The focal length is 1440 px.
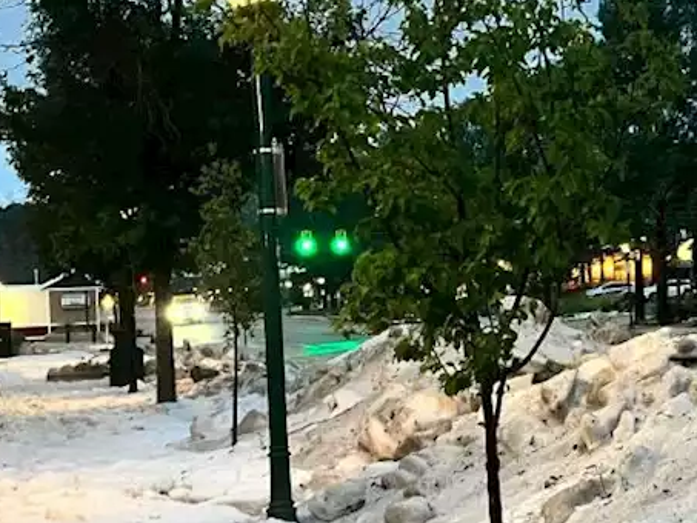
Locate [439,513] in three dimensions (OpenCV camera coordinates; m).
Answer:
(0.67, 1.84, 10.54)

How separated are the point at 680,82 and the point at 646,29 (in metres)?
0.29

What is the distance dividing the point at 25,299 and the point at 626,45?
63.4m

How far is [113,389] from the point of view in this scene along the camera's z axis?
2994 cm

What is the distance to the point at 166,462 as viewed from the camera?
51.6ft

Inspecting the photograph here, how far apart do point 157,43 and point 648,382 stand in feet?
50.0

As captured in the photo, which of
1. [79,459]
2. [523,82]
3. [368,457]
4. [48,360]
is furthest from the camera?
[48,360]

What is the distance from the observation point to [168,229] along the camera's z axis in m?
24.3

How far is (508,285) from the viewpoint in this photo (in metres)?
5.38

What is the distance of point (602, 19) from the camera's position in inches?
263

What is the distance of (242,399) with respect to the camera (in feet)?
75.7

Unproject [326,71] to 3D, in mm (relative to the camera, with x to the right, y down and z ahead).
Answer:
(-76, -730, 5626)

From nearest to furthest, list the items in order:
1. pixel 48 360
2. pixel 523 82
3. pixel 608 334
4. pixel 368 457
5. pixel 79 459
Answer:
1. pixel 523 82
2. pixel 368 457
3. pixel 79 459
4. pixel 608 334
5. pixel 48 360

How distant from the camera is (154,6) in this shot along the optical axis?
25141 millimetres

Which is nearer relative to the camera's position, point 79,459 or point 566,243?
point 566,243

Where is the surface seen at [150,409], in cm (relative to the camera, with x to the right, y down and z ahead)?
(-317, 240, 2381)

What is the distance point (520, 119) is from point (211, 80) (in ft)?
63.5

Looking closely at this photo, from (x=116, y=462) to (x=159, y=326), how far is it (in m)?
8.36

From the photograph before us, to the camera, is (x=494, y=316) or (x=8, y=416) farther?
(x=8, y=416)

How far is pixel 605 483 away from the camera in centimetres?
884

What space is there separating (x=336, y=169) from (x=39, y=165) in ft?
68.5

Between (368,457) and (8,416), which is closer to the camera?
(368,457)

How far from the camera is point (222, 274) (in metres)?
18.9
